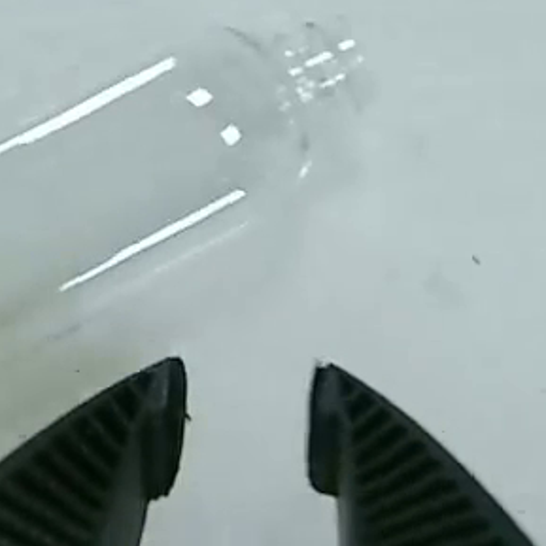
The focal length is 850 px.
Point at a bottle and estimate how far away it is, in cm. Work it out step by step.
Pixel: (65, 210)
Edges: (45, 117), (137, 284)
Apparent size = √((137 − 45)² + (284 − 117)²) = 191 px
Physical size ≈ 4.1 cm
Depth = focal length × physical size ÷ apparent size = 850 × 4.1 ÷ 191 = 18.2 cm
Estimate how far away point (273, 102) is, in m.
0.183
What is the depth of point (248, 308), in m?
0.186
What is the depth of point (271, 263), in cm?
18.5
